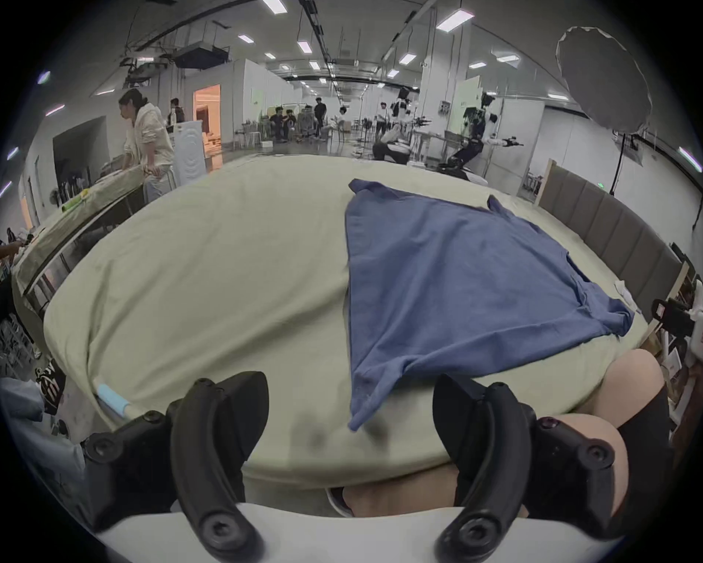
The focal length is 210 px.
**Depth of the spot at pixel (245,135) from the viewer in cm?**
462.0

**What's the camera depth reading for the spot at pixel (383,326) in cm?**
18.5

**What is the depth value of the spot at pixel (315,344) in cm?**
16.5

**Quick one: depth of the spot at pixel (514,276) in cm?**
26.7

